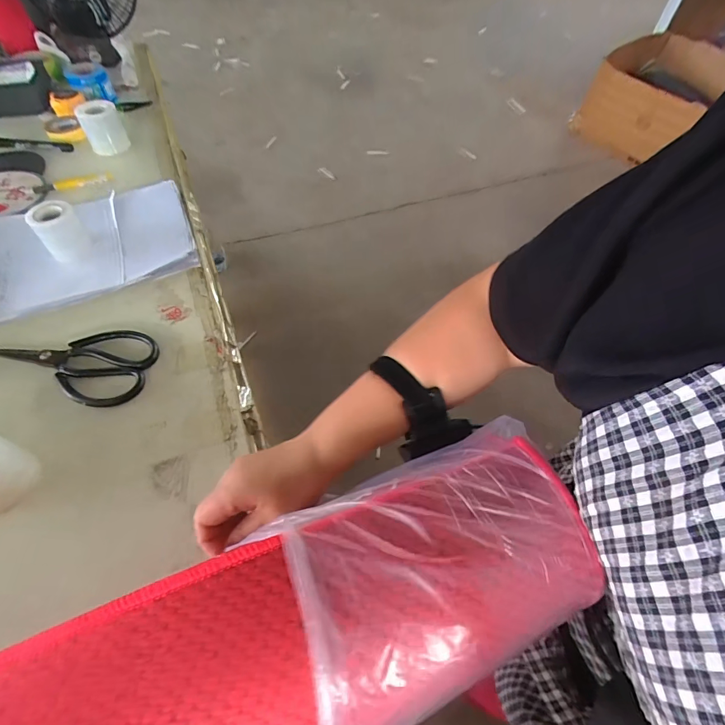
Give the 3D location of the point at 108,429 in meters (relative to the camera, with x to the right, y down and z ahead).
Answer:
(-0.282, 0.075, 0.445)

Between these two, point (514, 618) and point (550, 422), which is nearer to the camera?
point (514, 618)

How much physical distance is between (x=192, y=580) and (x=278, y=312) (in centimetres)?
189.0

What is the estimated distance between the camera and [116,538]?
1.291ft

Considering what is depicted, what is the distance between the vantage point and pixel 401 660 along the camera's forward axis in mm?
235

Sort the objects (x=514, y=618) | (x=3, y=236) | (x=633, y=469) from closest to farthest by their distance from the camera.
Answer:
(x=633, y=469) → (x=514, y=618) → (x=3, y=236)

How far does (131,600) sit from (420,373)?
0.833 feet

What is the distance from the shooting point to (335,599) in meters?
0.24

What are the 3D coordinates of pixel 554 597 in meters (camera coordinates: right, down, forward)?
(0.129, 0.158, 0.269)

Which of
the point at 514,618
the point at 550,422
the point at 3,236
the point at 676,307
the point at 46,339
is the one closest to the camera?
the point at 676,307

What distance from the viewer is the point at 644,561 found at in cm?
20.9

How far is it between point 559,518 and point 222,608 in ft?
0.73

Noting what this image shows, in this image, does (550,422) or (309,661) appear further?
(550,422)

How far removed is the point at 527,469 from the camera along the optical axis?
0.29 meters

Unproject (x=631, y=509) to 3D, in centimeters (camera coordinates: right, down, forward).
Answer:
(14.8, 8.1, 22.1)

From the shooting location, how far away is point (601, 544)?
0.24 meters

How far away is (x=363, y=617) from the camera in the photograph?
236 mm

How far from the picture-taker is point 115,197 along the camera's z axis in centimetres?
65.6

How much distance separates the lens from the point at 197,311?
0.55 metres

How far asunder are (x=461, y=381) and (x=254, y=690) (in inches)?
10.11

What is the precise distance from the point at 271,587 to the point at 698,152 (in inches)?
12.20

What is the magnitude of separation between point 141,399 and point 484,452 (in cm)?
38.6

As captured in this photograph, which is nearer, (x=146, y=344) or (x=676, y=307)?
(x=676, y=307)
